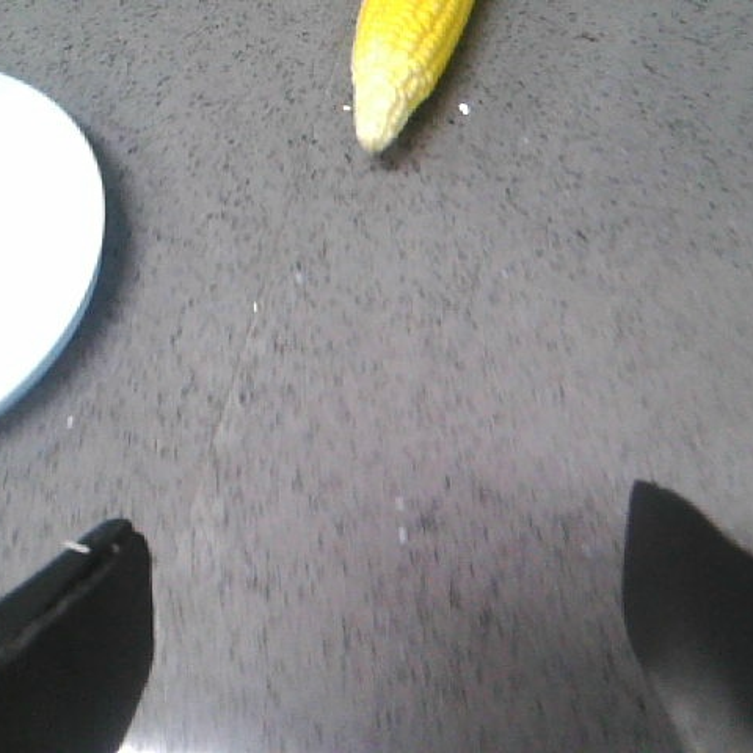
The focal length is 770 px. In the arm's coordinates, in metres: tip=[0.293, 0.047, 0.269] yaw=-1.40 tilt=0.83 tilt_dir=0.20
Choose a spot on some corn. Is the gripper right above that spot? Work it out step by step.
Corn: pixel (405, 38)
Going straight down, the gripper lands at: (412, 670)
Offset right in the picture ≈ 0.006 m
Offset up in the picture ≈ 0.236 m
Picture right, in the arm's axes = (cos(yaw), sin(yaw)) = (cos(-1.40), sin(-1.40)) = (0.170, -0.985)
Picture up, in the arm's axes = (-sin(yaw), cos(yaw)) = (0.985, 0.170)
Move = offset right × picture right + offset up × picture up = 0.006 × (0.170, -0.985) + 0.236 × (0.985, 0.170) = (0.233, 0.034) m
Target = tip + move = (0.293, 0.047) + (0.233, 0.034) = (0.526, 0.081) m
Length of the move = √(0.233² + 0.034²) = 0.235 m
Lined up (within 0.02 m)? 0.235 ≥ 0.02, so no
